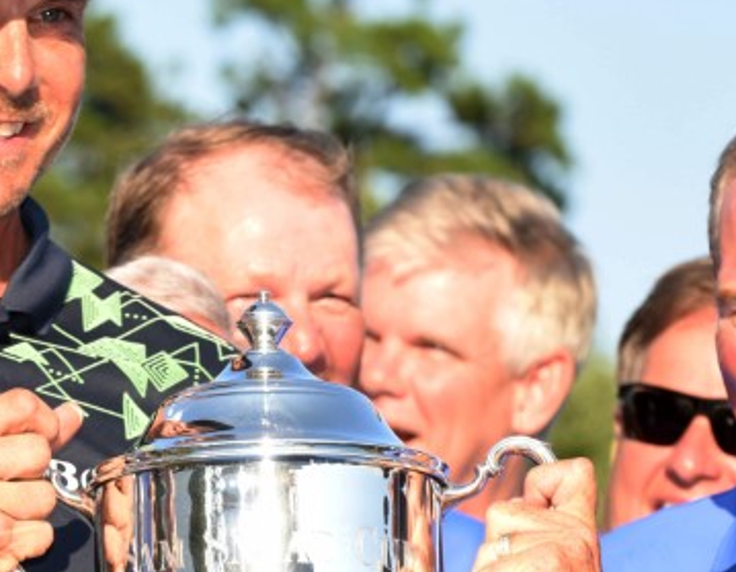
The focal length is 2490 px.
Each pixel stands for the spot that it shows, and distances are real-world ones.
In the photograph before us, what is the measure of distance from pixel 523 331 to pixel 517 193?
43 centimetres

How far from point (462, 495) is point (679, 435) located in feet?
10.8

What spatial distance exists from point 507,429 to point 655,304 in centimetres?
54

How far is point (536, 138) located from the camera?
128 ft

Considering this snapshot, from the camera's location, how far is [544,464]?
3.16 meters

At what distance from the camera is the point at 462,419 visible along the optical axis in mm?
6064

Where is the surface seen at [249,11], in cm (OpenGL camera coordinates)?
(-178, 411, -3739)

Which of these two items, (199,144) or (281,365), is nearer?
(281,365)

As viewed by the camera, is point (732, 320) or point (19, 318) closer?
point (19, 318)

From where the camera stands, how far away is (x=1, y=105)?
3.52 metres

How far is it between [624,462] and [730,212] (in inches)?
70.3

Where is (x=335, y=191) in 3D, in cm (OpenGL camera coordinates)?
(-7, 21, -564)

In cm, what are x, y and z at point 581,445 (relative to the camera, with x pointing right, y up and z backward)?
(194, -146, -2275)

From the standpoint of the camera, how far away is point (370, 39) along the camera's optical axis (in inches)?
1479

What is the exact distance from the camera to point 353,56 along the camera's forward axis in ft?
122

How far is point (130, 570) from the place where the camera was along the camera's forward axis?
297 centimetres

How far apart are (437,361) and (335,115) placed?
3128 cm

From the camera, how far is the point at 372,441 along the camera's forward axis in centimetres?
293

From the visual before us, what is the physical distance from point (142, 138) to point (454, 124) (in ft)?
19.1

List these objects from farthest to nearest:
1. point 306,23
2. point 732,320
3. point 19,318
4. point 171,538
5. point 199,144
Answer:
point 306,23, point 199,144, point 732,320, point 19,318, point 171,538

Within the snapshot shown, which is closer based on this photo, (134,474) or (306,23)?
(134,474)

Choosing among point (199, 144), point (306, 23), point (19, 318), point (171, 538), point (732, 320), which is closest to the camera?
point (171, 538)

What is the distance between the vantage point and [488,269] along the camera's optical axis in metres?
6.18
